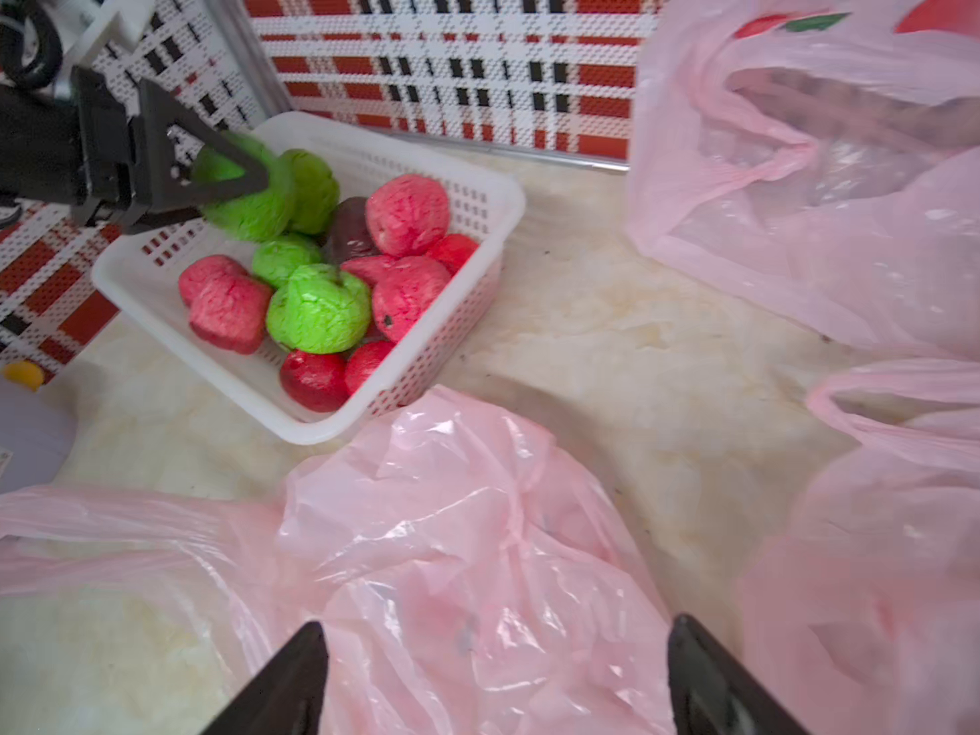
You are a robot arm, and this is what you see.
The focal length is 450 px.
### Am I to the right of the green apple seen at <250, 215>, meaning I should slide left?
Yep

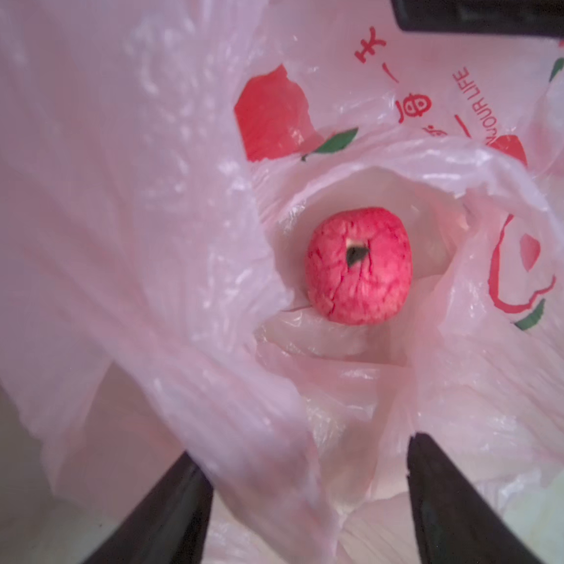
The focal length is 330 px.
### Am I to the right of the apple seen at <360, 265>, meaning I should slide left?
Nope

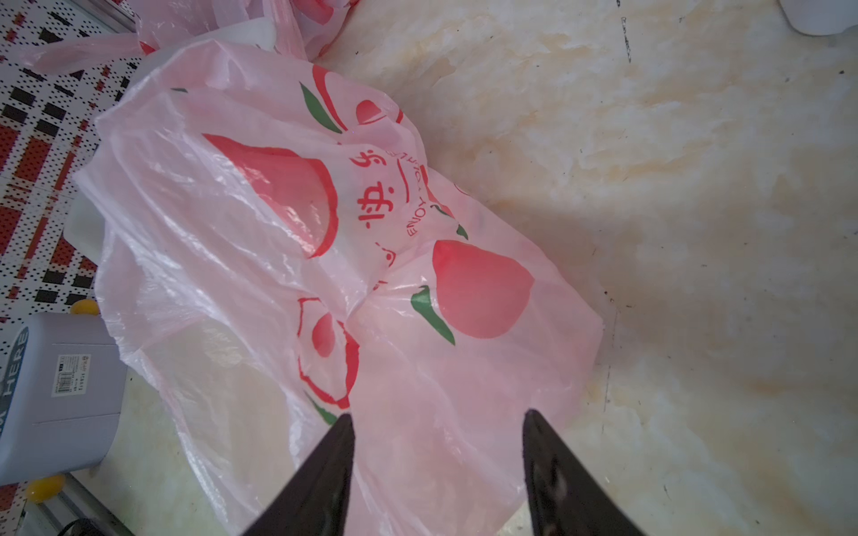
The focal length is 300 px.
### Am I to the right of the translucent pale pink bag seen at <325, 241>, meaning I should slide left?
Yep

